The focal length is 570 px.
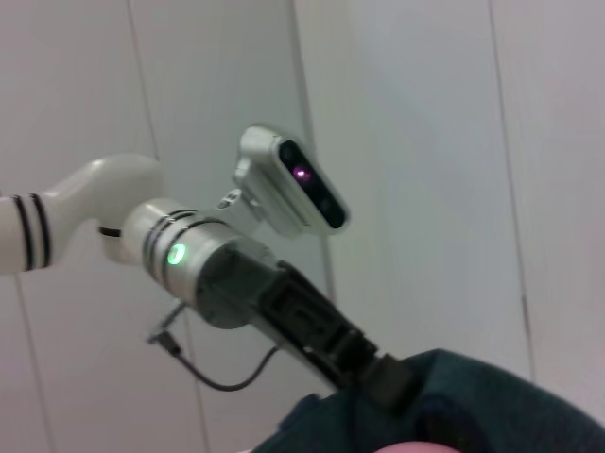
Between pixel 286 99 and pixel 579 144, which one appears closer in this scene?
pixel 579 144

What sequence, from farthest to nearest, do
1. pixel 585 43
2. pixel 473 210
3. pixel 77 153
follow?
1. pixel 77 153
2. pixel 473 210
3. pixel 585 43

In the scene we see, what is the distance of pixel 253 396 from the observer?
127.5 centimetres

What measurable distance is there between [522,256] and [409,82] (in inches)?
10.85

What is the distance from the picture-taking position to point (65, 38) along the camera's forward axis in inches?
44.53

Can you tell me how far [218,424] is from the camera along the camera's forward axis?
1275 mm

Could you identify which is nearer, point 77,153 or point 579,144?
point 579,144

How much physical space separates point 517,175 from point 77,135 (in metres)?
0.904

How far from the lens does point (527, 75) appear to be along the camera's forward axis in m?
0.544

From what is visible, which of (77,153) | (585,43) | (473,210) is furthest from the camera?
(77,153)

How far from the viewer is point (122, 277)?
1195mm

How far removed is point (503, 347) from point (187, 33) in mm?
865

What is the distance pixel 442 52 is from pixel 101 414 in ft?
3.360

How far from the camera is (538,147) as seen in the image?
548mm

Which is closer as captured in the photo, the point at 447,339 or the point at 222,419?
the point at 447,339

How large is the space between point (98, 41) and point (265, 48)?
0.327 metres

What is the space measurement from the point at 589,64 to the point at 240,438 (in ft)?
3.556

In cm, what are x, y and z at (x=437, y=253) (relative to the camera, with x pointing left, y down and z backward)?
(-17.0, 3.3, -75.8)

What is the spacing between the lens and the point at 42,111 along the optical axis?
3.767ft

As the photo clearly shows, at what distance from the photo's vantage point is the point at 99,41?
1140 mm

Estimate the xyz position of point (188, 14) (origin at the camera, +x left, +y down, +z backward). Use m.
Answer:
(0.240, -0.428, -1.152)

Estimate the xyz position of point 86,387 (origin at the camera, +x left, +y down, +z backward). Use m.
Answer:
(0.471, 0.338, -1.222)

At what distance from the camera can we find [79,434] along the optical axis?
1242 millimetres
